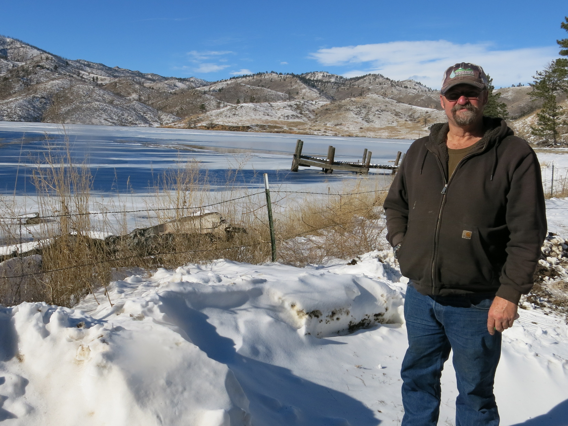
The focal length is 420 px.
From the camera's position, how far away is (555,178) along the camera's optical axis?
51.4 feet

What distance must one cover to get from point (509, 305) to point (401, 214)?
659 mm

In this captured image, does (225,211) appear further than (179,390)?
Yes

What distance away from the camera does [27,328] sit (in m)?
2.15

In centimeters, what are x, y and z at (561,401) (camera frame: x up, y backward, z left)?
(-119, -262, -175)

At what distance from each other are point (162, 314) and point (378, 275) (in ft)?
8.73

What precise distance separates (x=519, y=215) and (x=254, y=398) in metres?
1.60

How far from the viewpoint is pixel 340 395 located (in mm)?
2596

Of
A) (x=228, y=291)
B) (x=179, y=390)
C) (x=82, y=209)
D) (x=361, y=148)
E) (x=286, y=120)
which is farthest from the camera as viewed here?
(x=286, y=120)

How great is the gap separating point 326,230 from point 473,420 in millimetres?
4802

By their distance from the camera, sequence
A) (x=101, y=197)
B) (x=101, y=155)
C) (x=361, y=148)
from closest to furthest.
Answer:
1. (x=101, y=197)
2. (x=101, y=155)
3. (x=361, y=148)

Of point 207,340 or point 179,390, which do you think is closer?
point 179,390

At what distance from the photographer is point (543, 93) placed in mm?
39156

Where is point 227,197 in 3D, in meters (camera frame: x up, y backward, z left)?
(0.28, -7.75, 1.05)

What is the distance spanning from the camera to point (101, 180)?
11305 millimetres

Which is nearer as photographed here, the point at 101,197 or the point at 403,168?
the point at 403,168

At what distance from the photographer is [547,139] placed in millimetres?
36375

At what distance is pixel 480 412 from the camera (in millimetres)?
1938

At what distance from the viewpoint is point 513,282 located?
1729 millimetres

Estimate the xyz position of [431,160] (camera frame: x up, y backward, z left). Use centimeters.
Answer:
(25, -197, -70)

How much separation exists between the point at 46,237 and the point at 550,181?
51.2 ft

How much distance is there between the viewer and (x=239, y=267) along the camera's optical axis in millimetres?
4391

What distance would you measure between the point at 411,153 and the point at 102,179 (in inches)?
437
